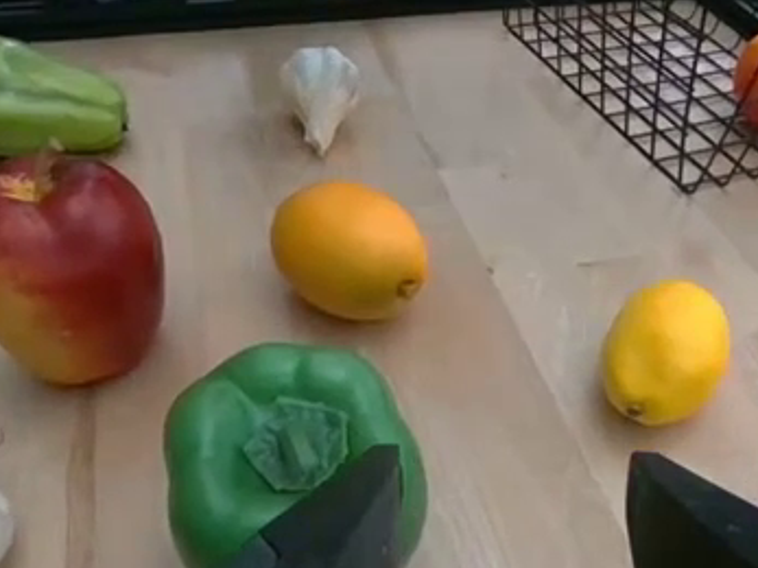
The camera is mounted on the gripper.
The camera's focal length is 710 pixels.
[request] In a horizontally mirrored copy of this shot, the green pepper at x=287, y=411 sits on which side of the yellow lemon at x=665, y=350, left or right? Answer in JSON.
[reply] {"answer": "right"}
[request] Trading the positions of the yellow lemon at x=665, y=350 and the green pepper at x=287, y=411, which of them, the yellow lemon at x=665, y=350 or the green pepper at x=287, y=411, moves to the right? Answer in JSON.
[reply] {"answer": "the green pepper"}
